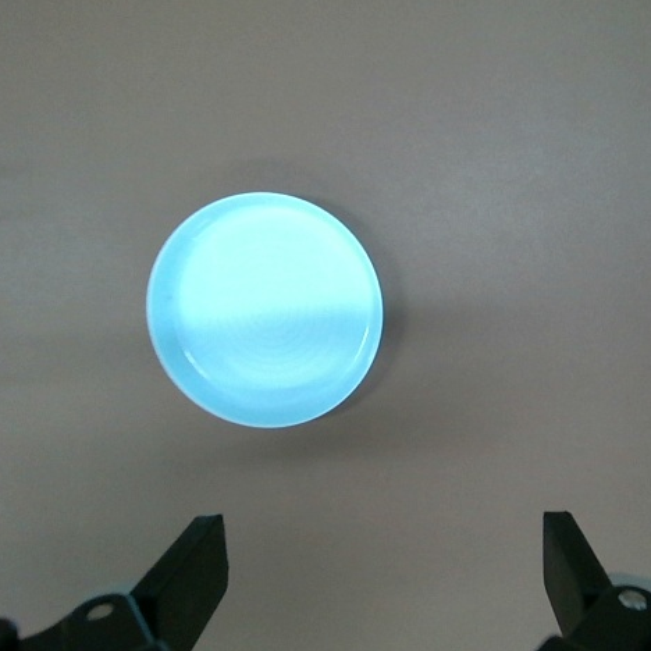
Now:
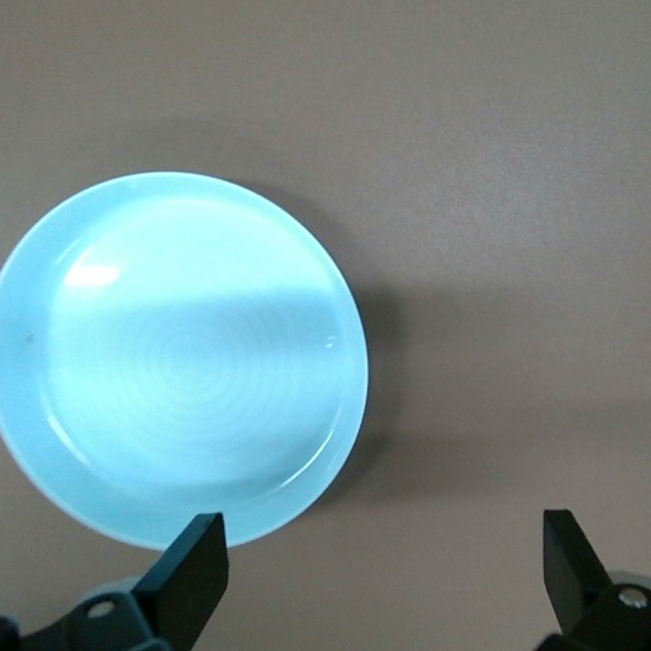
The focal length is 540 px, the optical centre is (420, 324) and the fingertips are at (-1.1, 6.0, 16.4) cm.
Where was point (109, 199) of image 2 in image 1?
[225, 210]
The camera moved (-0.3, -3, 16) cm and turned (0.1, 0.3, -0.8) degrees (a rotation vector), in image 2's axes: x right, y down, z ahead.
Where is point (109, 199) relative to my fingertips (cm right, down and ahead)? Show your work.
Match in image 1: (225, 210)
Lens distortion: small
Corrected for the turn = (225, 210) rotated by (-0.1, -0.3, 0.8) degrees = (223, 208)
Disparity in x = 223 - 109 = 114 px
Pixels from centre = 223 - 420 = -197 px
Depth = (focal length * move right - pixels from centre * move ahead) / disparity = (540 * (-0.3) - (-197) * 16) / 114 = (-162 - (-3152)) / 114 = 2990 / 114 = 26.2 cm
Right of the camera ~ -15.3 cm
Down from the camera ~ -6.2 cm
Offset = (right, down, depth) - fingertips = (-15.3, -6.2, 26.2) - (-1.1, 6.0, 16.4) = (-14.2, -12.2, 9.8) cm
Is that point where the fingertips would close? no
